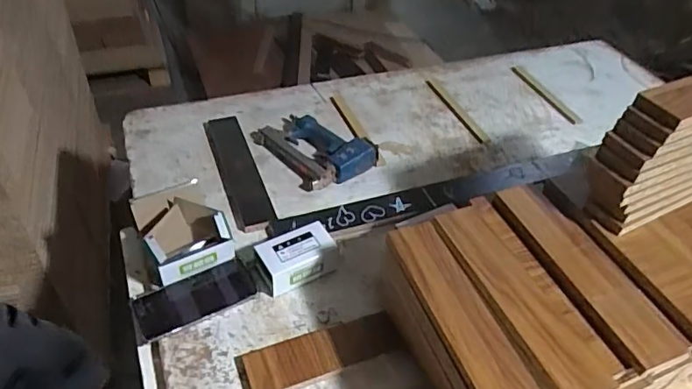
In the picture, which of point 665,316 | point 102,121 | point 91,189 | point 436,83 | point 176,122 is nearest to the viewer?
point 665,316

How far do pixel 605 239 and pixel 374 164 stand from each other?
420 millimetres

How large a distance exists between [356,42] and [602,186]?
2.19 metres

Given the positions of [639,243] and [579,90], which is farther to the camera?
[579,90]

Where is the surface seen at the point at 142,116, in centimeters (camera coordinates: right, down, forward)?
(-39.4, -15.2, 101.8)

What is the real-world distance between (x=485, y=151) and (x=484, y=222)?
41.2cm

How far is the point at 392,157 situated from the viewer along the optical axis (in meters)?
1.00

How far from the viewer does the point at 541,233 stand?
0.66 m

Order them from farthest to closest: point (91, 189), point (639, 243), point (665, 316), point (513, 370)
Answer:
point (91, 189), point (639, 243), point (665, 316), point (513, 370)

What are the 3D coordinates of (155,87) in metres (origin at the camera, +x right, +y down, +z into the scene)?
(-0.817, -0.460, 2.252)

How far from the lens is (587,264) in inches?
24.49

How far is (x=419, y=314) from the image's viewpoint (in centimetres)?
59.8

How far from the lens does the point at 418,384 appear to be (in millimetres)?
680

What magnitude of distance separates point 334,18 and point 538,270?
2.21 meters

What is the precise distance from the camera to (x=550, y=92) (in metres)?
1.25

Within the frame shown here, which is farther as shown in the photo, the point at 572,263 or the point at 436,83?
the point at 436,83

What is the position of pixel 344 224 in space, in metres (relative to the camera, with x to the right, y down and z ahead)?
(-0.002, 0.050, 0.861)

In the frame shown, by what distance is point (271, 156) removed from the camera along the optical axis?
3.220ft

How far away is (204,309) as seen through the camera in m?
0.74

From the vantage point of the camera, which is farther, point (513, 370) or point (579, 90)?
point (579, 90)

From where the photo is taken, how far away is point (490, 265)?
2.097 ft

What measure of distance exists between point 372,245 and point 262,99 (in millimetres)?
439

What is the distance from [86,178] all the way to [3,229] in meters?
0.61
